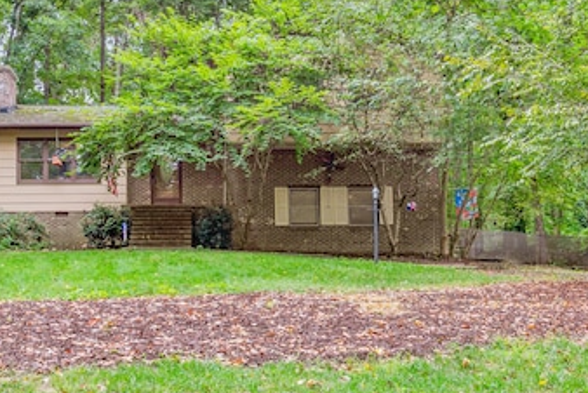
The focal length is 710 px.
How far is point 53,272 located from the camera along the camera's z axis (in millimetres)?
11518

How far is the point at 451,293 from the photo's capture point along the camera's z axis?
31.9 ft

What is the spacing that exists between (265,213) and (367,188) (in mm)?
2853

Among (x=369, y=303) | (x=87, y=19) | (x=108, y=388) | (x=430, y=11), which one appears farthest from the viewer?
(x=87, y=19)

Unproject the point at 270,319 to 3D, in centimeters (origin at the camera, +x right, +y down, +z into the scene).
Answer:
(-24, 122, 722)

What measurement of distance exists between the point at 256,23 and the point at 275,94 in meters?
2.21

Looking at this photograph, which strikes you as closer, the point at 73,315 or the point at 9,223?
the point at 73,315

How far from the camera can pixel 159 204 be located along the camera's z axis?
18.7 metres

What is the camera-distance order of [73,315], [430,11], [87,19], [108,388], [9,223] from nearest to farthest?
[108,388]
[73,315]
[430,11]
[9,223]
[87,19]

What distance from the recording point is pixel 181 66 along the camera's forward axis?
15720 mm

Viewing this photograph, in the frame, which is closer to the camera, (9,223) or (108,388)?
(108,388)

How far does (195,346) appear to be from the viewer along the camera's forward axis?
590cm

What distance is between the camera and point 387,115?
15489mm

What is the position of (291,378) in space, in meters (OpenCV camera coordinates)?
(-0.03, 1.25, 5.06)

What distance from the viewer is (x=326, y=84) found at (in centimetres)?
1621

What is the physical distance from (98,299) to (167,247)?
887cm

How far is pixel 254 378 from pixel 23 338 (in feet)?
7.55

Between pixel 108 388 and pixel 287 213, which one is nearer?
pixel 108 388

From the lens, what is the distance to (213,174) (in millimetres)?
18915

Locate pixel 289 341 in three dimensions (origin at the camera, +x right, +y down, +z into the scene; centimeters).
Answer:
(-5, 123, 620)

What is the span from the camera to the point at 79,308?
7.62 m

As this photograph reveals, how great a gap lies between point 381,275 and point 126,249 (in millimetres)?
6612

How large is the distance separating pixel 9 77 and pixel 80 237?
5.04 m
